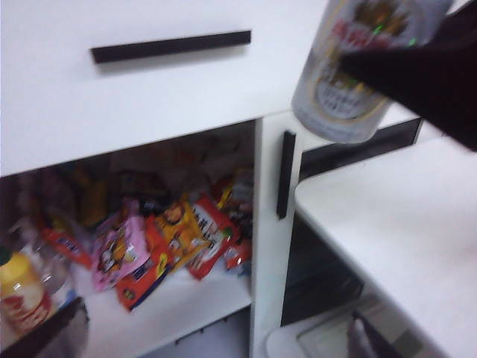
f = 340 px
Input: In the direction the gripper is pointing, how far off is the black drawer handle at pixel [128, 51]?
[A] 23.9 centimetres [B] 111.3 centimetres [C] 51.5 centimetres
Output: [A] 23.9 centimetres
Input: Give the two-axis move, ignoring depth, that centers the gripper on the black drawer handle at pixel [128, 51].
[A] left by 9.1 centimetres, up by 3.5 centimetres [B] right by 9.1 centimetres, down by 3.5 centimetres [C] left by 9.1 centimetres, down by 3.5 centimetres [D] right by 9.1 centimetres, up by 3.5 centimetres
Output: [A] left by 9.1 centimetres, up by 3.5 centimetres
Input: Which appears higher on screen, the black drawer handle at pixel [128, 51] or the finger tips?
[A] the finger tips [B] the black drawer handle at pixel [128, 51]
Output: [B] the black drawer handle at pixel [128, 51]
